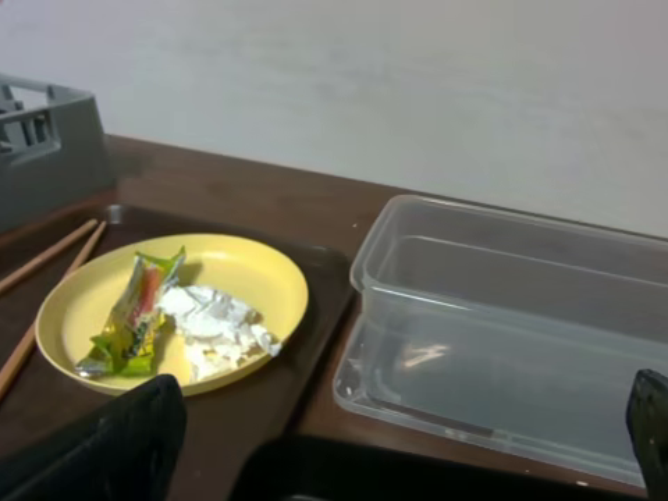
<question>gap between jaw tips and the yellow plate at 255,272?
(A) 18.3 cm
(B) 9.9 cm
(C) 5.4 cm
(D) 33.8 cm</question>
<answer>(D)</answer>
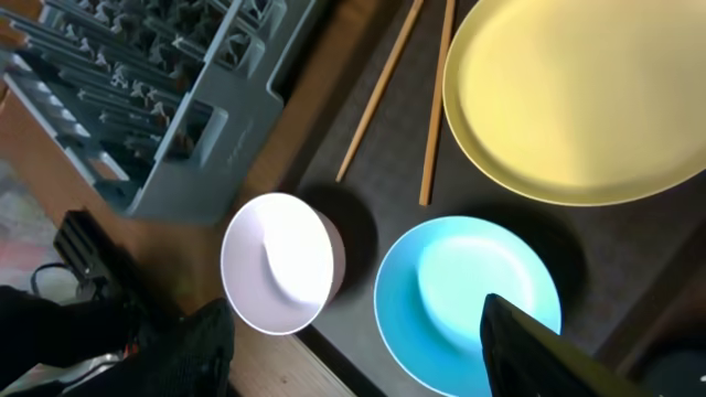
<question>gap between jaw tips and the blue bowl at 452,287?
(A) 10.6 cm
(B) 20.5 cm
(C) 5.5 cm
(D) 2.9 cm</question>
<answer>(B)</answer>
